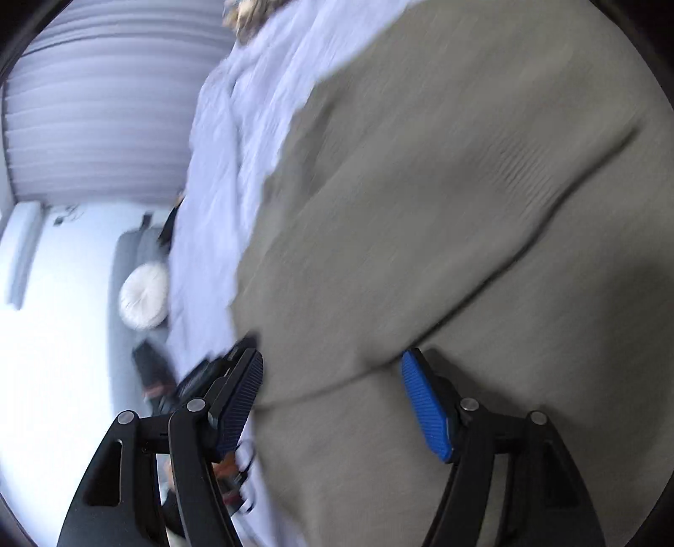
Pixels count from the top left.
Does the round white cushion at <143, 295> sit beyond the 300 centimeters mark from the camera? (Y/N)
N
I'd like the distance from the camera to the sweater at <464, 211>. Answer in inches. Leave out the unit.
3.8
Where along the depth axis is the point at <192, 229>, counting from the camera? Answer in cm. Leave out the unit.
69.2
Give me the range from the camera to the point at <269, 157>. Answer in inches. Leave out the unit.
9.8
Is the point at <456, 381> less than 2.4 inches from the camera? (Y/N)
N
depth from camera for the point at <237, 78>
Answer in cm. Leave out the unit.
41.8
